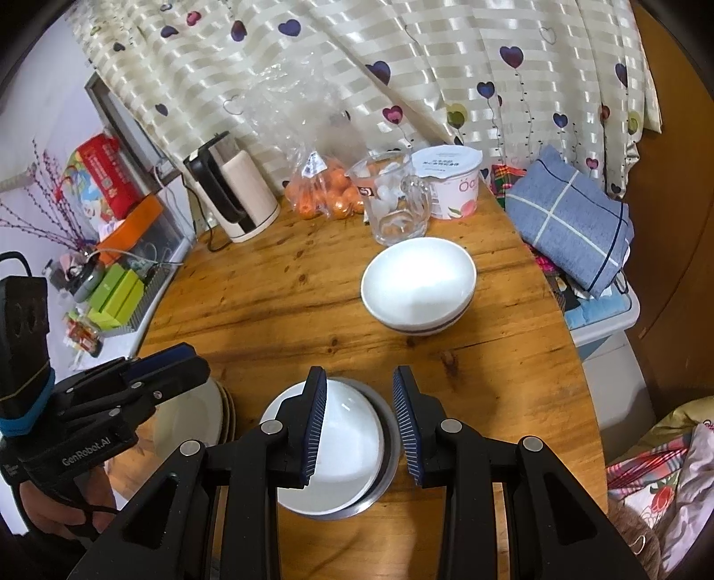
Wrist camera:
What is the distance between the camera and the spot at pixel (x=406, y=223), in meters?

Roughly 0.348m

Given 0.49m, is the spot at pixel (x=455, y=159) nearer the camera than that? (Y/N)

Y

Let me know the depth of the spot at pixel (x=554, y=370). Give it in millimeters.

Roughly 204mm

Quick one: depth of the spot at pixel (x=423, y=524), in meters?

Roughly 0.167m

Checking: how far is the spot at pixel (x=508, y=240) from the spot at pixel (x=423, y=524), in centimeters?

Roughly 34.0cm

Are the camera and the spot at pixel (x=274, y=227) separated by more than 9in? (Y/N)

Y

